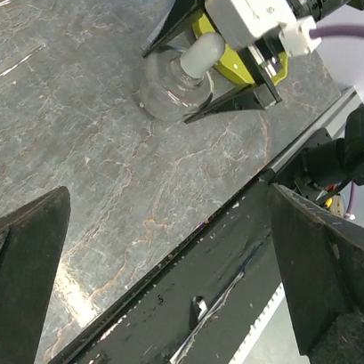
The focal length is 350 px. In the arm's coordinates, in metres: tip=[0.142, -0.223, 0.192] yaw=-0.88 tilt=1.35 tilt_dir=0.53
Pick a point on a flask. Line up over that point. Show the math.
Flask: at (167, 92)
Going straight down, the gripper lands at: (45, 249)
Offset right in the image ≈ 0.084 m
Offset up in the image ≈ 0.153 m
Image right, in the arm's axes = (cos(yaw), sin(yaw)) = (cos(-0.88), sin(-0.88)) = (0.637, -0.771)
Image up, in the arm's axes = (-sin(yaw), cos(yaw)) = (0.771, 0.637)
Move = offset right · image right + offset up · image up = 0.084 · (0.637, -0.771) + 0.153 · (0.771, 0.637) = (0.171, 0.033) m
Goal = tip + move = (0.142, -0.223) + (0.171, 0.033) = (0.313, -0.190) m
Distance to move = √(0.171² + 0.033²) = 0.174 m
Lined up to begin with (within 0.02 m)? 0.174 ≥ 0.02, so no
